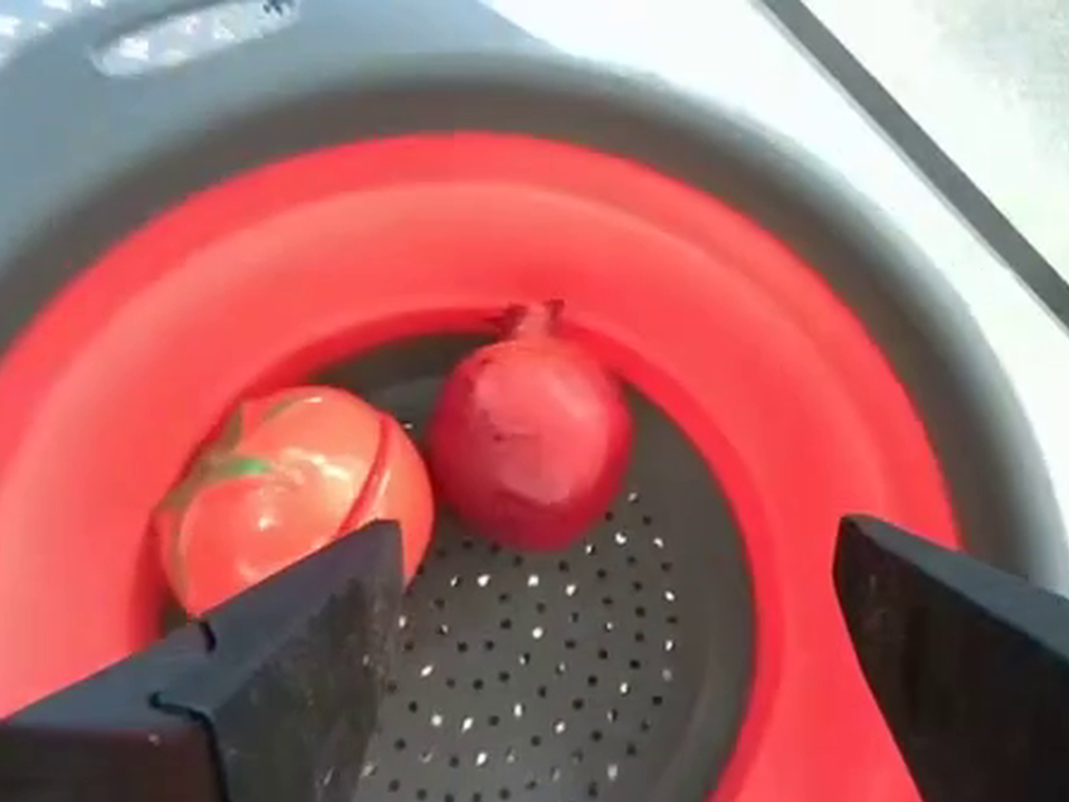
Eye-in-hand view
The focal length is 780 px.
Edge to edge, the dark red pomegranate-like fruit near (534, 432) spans 4.2 cm.
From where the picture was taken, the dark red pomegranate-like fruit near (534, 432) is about 16.1 cm away.
